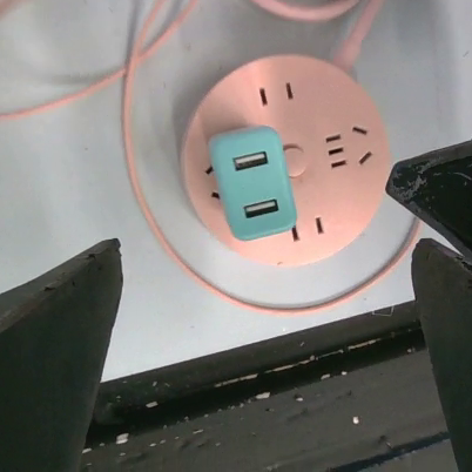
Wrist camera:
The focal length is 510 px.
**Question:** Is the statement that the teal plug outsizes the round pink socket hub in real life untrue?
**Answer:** yes

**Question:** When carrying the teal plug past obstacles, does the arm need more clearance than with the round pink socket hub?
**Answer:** no

